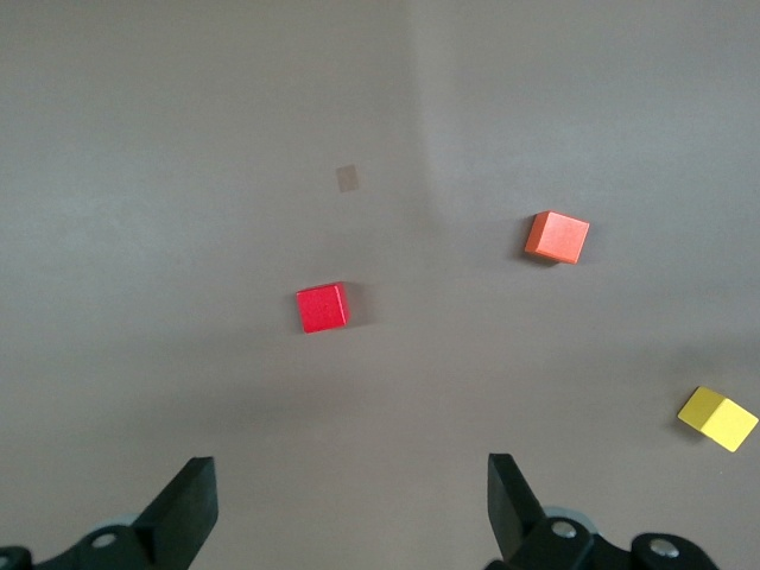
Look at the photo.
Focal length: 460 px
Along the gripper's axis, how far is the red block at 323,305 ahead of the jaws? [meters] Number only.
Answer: 0.373
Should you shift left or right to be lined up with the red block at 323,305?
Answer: left
